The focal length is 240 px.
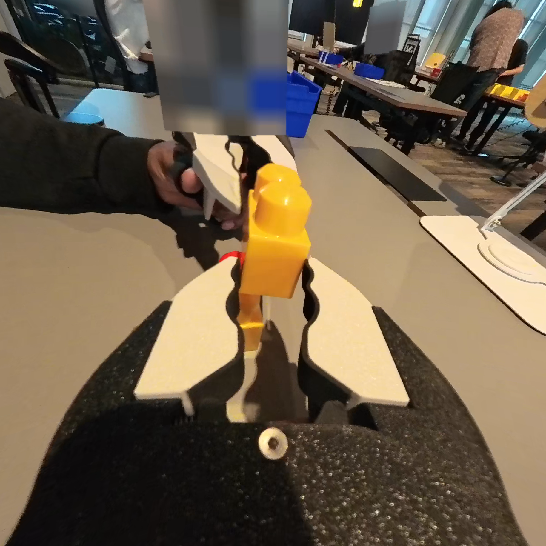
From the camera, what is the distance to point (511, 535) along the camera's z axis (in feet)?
0.134

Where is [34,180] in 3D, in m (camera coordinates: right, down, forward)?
(-0.252, -0.097, 0.254)

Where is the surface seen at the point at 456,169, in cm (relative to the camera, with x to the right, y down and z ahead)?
(249.6, -140.4, 329.3)

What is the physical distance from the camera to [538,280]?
1.038 feet

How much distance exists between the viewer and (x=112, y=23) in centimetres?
139.5

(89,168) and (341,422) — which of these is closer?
(341,422)

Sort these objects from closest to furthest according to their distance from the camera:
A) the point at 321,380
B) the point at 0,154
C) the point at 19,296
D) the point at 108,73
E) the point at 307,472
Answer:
the point at 307,472 → the point at 321,380 → the point at 19,296 → the point at 0,154 → the point at 108,73

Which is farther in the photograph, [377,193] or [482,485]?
[377,193]

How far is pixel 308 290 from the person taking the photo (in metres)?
0.098

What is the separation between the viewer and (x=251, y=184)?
231mm

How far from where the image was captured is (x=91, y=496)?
0.041 metres

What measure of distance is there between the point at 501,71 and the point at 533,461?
4217 mm

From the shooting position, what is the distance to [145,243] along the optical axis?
26.1cm

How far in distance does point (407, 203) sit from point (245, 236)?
0.420 meters

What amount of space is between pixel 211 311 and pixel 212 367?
24 mm

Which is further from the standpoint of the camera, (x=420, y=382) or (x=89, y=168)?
(x=89, y=168)

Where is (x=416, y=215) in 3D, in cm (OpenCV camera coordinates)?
(24.1, -9.7, 40.7)

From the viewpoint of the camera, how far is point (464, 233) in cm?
38.2

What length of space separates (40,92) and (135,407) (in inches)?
170.02

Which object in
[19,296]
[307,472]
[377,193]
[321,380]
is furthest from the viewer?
[377,193]

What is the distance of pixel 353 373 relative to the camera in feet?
0.217

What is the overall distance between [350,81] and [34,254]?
3068 millimetres

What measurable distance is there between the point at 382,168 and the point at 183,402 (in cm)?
60.9
